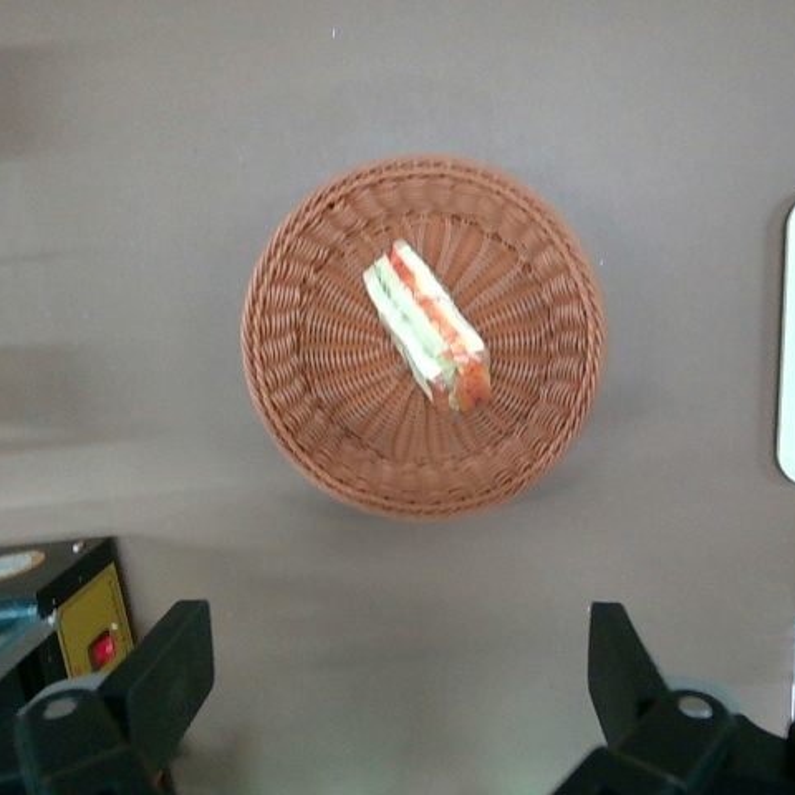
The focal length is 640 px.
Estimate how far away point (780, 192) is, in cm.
55.0
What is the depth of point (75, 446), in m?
0.588
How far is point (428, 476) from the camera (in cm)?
56.9
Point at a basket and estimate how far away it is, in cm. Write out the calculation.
Pixel: (340, 404)
Edges: (423, 156), (423, 519)
Size in the image = 519 - 156 = 363 px
Real size ≈ 29.2 cm
Distance = focal length × real size / size in the image = 640 × 29.2 / 363 = 51.5 cm
